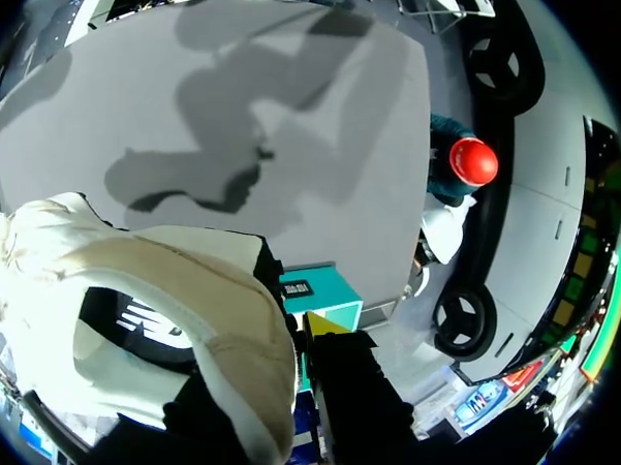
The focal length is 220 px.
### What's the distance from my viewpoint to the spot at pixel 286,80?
I'd say 33.7 cm.

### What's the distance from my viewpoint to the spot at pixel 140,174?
I'd say 30.5 cm.

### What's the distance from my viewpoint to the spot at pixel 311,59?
I'd say 33.4 cm.

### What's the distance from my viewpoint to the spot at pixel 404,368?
I'd say 40.8 cm.

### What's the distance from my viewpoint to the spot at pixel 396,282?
I'd say 61.7 cm.

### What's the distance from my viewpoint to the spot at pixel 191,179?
I'd say 34.7 cm.

